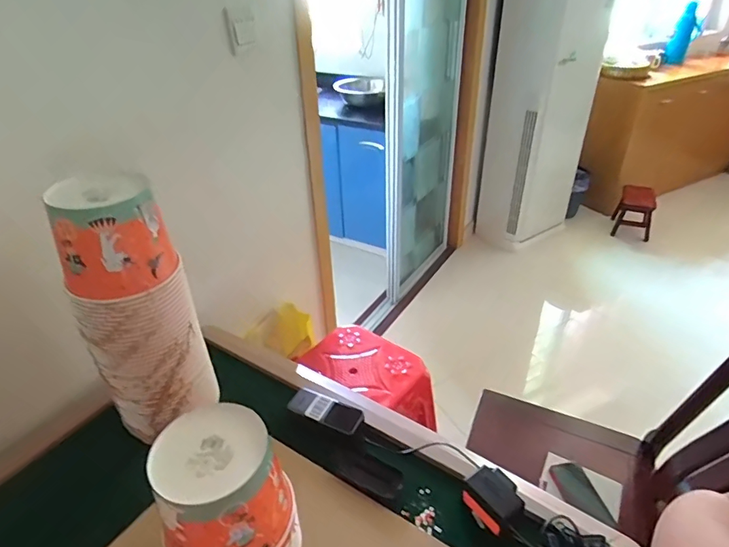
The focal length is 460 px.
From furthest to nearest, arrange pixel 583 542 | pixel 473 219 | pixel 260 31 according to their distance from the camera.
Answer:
1. pixel 473 219
2. pixel 260 31
3. pixel 583 542

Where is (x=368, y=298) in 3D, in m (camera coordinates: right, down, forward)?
(0.020, 0.140, 2.569)

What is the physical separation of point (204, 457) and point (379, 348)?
27.99 inches

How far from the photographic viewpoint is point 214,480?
1.626 feet

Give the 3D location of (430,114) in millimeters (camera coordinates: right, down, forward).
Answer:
(312, -744, 2170)

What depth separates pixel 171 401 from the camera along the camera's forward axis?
0.76 m

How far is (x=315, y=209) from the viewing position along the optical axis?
144.5cm

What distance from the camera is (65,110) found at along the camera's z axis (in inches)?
31.19

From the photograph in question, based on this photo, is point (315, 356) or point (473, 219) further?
point (473, 219)

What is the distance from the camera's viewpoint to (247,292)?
4.416 ft

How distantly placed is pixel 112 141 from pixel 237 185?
435mm

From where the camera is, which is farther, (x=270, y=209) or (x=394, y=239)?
(x=394, y=239)

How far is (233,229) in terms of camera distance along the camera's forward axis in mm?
1288

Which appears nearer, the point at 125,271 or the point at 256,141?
the point at 125,271

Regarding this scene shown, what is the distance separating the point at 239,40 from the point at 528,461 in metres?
1.30

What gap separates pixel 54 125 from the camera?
0.79 m

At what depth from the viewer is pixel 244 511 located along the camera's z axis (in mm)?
501

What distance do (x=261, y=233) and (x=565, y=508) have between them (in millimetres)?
1006

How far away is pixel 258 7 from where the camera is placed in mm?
1029

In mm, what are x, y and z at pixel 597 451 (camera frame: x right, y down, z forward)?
(587, 450, 1167)

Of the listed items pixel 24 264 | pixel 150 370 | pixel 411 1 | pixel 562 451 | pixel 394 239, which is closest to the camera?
pixel 150 370

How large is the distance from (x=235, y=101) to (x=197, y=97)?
0.09 m

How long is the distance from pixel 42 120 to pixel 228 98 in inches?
17.09
